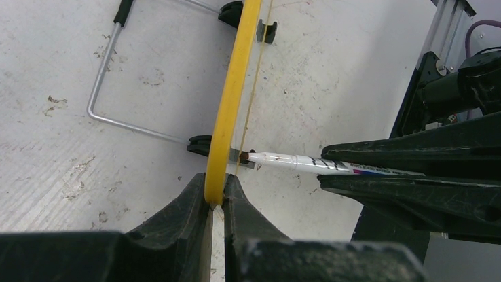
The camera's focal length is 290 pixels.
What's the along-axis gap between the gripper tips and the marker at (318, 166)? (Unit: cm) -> Approximately 2.1 cm.
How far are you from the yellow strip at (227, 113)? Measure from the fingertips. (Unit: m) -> Approximately 0.060 m.
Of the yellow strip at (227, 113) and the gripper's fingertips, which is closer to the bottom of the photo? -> The gripper's fingertips.
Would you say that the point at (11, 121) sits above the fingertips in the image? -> Yes.
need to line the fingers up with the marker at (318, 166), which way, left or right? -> Right.
